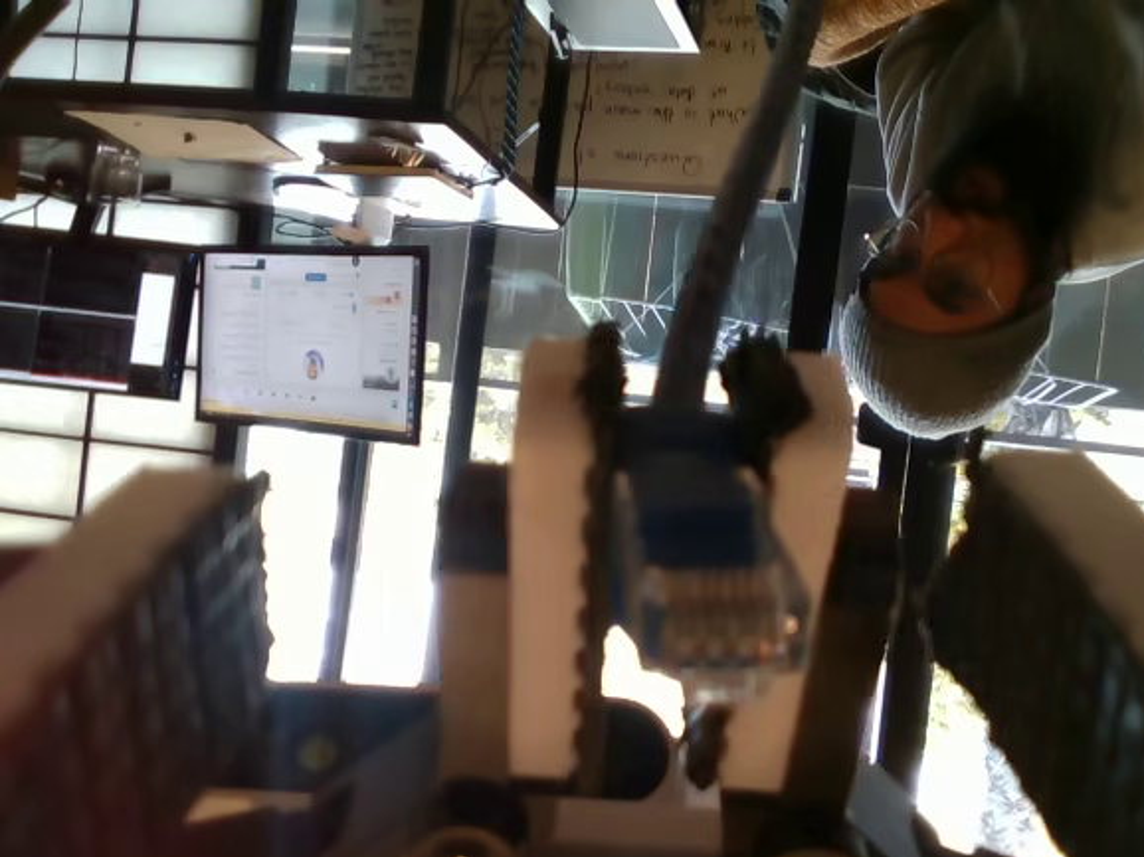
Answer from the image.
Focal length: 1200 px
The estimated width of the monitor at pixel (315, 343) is 0.32 meters.
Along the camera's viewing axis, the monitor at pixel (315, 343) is 2.10 meters out.
